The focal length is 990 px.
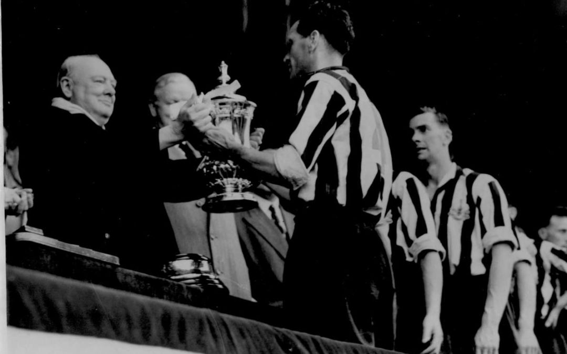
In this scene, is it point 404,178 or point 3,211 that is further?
point 404,178

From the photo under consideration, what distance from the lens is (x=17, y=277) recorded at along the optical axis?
15.6 ft

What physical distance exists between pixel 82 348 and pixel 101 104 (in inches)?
70.7

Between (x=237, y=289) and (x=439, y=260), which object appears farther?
(x=439, y=260)

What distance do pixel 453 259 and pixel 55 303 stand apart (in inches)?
158

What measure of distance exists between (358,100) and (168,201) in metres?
1.82

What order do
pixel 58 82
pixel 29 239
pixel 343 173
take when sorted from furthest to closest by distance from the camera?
1. pixel 343 173
2. pixel 58 82
3. pixel 29 239

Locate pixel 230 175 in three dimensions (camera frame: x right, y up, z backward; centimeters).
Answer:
(-35, 1, -660)

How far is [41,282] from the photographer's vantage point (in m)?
4.79

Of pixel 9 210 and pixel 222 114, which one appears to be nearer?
pixel 9 210

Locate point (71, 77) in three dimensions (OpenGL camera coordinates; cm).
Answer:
(-129, 60, -603)

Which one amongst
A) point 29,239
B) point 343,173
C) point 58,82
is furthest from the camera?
point 343,173

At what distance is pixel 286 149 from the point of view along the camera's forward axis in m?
6.96

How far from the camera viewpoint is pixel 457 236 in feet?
26.3

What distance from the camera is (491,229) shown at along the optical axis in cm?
814

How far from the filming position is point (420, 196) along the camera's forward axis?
7977mm

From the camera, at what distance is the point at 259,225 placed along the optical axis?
684 centimetres

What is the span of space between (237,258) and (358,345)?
1018mm

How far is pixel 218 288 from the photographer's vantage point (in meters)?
6.04

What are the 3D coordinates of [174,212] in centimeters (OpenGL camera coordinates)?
(-71, -23, -645)

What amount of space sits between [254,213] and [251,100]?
81 centimetres

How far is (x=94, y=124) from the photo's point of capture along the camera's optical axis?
6.07 metres

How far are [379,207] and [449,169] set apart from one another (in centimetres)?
104
